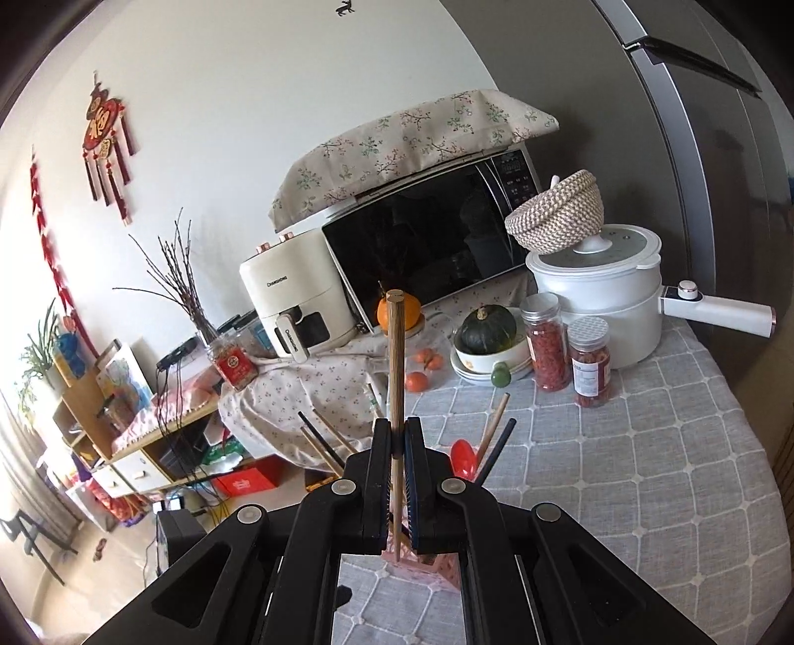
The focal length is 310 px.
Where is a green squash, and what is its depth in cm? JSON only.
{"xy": [489, 328], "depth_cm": 49.5}
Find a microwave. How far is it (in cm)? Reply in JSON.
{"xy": [428, 233], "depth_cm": 57.5}
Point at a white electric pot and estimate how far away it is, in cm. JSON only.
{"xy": [608, 276], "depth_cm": 31.7}
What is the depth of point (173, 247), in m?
0.79
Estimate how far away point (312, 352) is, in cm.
71.6
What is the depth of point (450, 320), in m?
0.65
